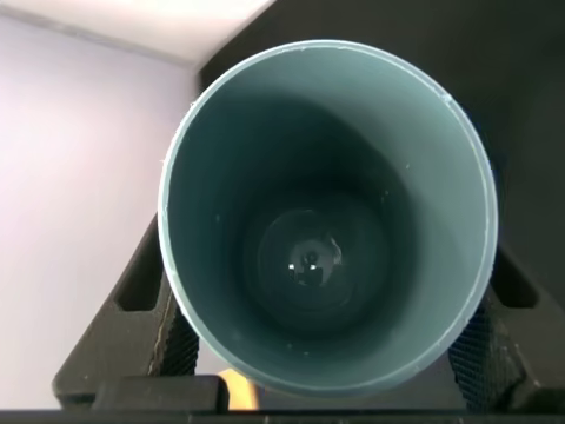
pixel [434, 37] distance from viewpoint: 11.5 inches
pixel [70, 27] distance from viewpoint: 17.3 inches
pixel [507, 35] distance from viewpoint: 10.1 inches
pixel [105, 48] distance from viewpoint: 18.6 inches
